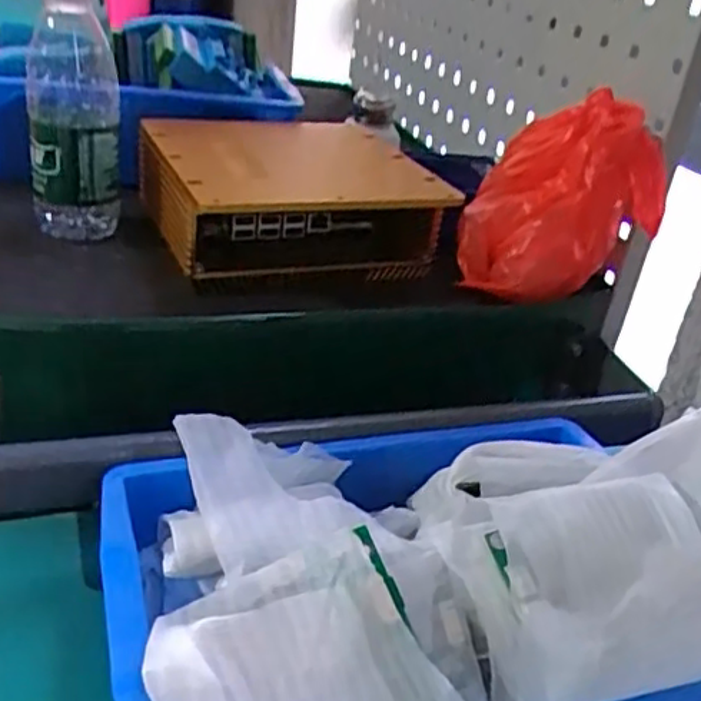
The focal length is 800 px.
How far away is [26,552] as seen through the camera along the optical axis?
0.48m

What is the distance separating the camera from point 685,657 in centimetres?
32.2

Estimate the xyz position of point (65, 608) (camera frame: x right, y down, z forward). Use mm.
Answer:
(-161, 145, 447)

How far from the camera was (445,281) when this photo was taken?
1.863 ft

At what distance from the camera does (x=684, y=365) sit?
64.1cm

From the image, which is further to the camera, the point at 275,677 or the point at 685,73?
the point at 685,73

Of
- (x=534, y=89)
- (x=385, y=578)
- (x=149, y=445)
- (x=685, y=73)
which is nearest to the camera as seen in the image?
(x=385, y=578)

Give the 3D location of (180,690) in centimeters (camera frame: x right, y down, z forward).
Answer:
(-6.3, 12.7, 29.5)

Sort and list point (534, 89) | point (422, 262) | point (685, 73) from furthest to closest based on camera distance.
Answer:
point (534, 89)
point (422, 262)
point (685, 73)

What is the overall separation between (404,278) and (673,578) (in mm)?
330

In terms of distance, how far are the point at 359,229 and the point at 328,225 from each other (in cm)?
4.6

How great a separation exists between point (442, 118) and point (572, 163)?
31.0cm

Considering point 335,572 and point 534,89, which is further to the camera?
point 534,89

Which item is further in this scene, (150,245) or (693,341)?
(693,341)

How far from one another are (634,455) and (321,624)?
19.1cm

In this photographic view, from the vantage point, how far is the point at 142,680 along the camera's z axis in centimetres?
30.0

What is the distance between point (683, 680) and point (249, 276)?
0.34 metres

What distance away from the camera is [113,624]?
1.059ft

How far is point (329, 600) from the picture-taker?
310 millimetres

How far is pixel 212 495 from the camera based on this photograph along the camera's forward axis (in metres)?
0.36

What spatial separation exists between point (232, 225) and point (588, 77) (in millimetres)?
308

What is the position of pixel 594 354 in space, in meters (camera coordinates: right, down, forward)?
(0.183, 0.003, 0.600)

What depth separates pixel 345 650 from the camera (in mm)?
301
